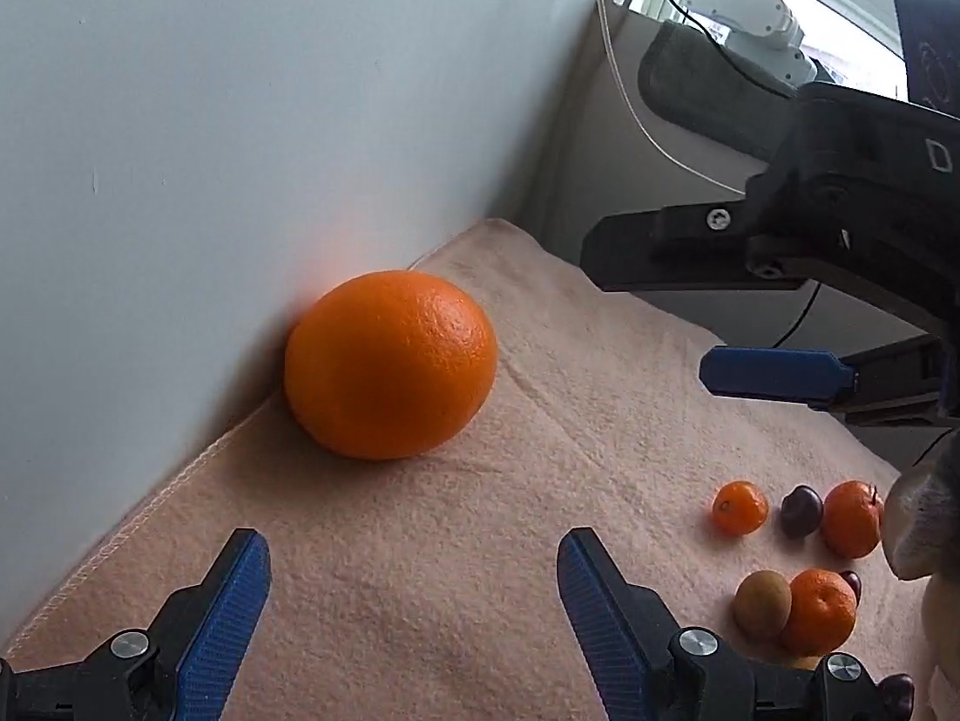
Q1. Would a ruler show the large orange located at (392,358) as wider than 0.1 metres?
A1. No

Q2. Let me know the depth of the large orange located at (392,358). [meters] Just the number.
A2. 0.15

